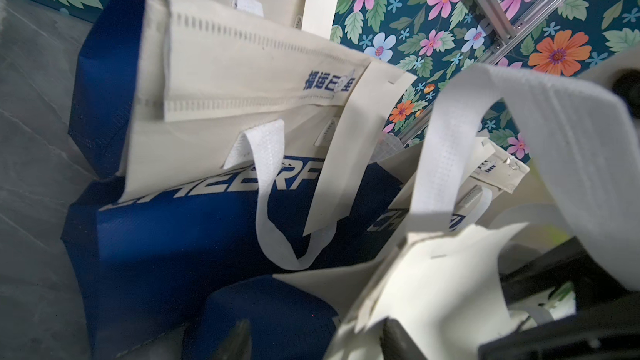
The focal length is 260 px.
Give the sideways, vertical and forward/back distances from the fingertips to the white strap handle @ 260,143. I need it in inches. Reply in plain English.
To get to the white strap handle @ 260,143: 1.2 inches to the left, 1.8 inches up and 2.5 inches forward.
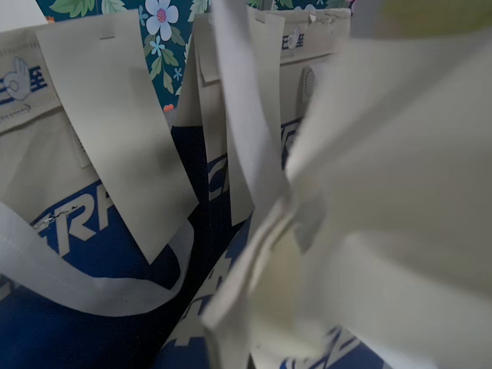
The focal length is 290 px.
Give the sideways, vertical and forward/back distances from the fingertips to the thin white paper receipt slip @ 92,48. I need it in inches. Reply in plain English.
To get to the thin white paper receipt slip @ 92,48: 3.2 inches to the left, 3.4 inches up and 4.6 inches forward.
